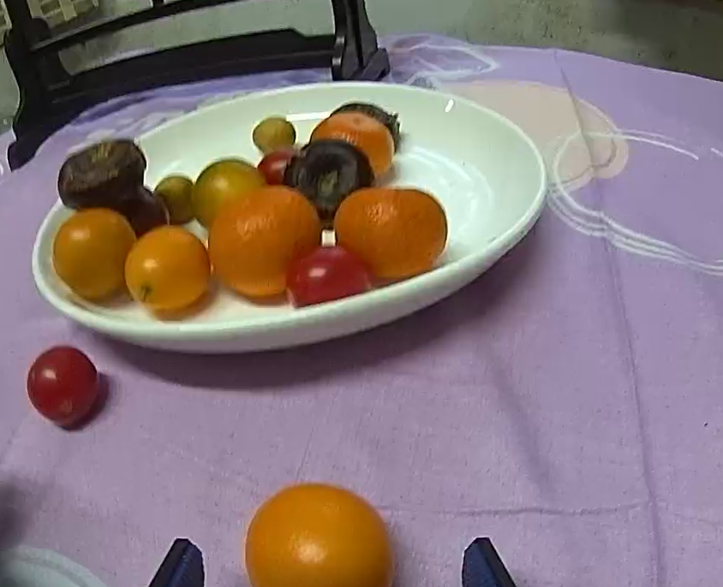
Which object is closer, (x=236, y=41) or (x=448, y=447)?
(x=448, y=447)

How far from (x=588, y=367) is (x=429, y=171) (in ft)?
0.492

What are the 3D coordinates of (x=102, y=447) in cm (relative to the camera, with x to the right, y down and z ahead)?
(-9.5, 5.3, 17.0)

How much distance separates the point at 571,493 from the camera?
0.143m

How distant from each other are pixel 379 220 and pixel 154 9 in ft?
1.193

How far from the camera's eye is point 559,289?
21.2 cm

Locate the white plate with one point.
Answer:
(503, 208)

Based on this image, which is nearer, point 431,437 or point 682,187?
point 431,437

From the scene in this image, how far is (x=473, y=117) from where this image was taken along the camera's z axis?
0.296m

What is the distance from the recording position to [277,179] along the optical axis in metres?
0.259

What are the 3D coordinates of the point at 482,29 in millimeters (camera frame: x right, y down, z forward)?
(232, -523, 916)

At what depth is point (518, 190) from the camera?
234 mm

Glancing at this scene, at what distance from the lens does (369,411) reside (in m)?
0.174

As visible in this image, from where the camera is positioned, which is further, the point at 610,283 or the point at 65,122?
the point at 65,122

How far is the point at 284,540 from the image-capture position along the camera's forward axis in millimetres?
109

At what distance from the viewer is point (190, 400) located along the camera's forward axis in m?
0.184

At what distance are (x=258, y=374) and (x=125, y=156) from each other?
0.116 meters

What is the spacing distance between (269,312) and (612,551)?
0.149 meters
